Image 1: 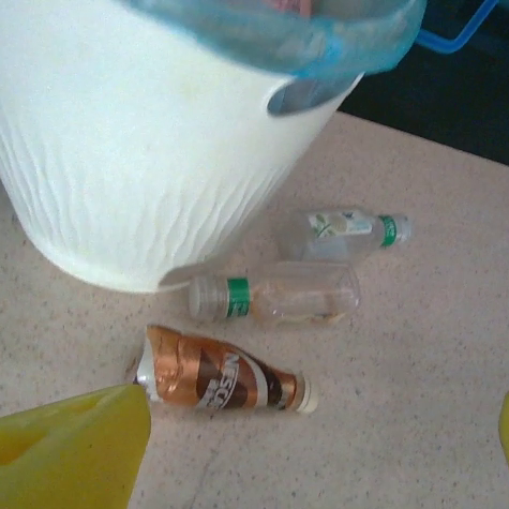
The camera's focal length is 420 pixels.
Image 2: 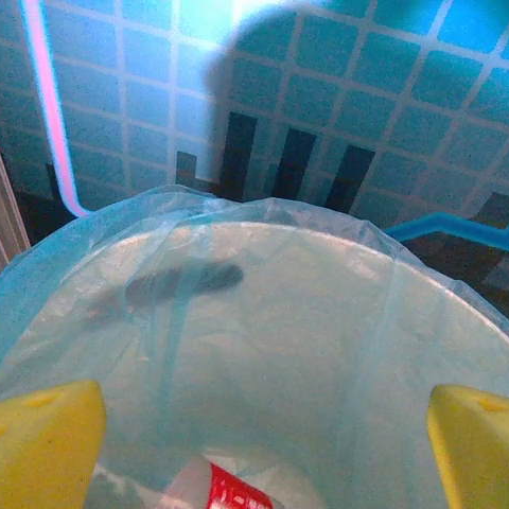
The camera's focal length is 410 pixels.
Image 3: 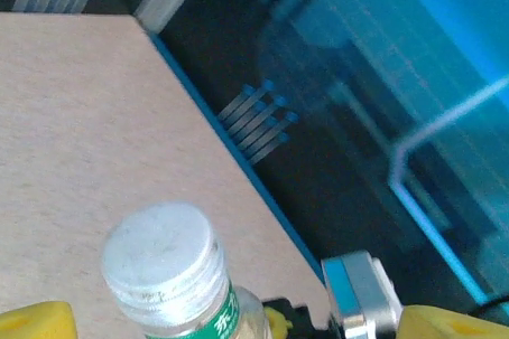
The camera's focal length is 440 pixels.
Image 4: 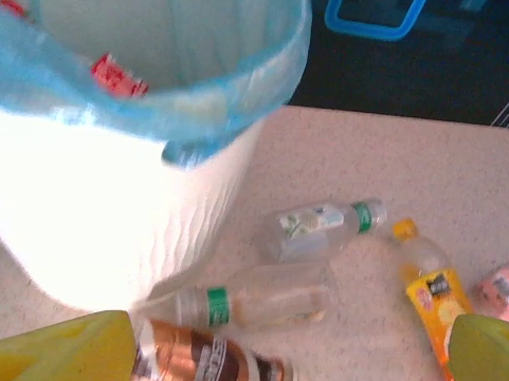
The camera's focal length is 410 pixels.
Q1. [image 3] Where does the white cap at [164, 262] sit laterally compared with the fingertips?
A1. Left by 2.2 centimetres

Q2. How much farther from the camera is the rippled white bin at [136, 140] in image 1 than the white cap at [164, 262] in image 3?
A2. 6.5 centimetres

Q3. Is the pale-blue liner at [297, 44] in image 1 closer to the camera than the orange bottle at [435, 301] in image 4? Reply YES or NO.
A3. YES

